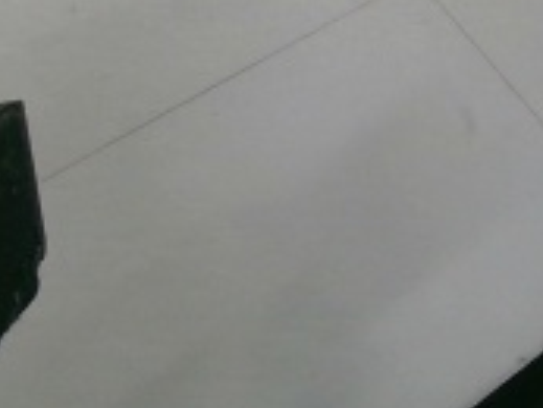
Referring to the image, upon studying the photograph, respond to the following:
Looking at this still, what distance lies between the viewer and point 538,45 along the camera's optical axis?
20.0 cm

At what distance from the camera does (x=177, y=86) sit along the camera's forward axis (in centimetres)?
18.6

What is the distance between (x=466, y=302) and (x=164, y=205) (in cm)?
8.0

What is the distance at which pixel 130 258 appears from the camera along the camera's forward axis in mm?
168

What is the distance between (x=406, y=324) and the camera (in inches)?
6.58

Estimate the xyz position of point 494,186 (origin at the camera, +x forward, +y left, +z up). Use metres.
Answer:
(0.182, -0.061, 0.005)

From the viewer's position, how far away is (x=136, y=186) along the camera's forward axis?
175mm

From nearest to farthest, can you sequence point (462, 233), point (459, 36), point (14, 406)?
point (14, 406)
point (462, 233)
point (459, 36)

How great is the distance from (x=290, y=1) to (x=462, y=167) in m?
0.07

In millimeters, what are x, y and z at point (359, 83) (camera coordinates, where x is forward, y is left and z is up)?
(191, -25, 34)

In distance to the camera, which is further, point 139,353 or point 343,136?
point 343,136

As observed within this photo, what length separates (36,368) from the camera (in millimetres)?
158

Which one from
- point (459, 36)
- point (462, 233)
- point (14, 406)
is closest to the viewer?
point (14, 406)

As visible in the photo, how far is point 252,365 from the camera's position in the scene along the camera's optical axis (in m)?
0.16

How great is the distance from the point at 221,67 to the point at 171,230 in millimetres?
49

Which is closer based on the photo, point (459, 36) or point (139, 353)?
point (139, 353)

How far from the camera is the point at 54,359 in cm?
15.9

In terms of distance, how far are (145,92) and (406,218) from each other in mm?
77

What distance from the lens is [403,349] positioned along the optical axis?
0.541ft

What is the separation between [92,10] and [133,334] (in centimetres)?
9.2

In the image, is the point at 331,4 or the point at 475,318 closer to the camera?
the point at 475,318

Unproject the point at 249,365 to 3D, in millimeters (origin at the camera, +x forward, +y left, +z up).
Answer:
(161, 5, -38)
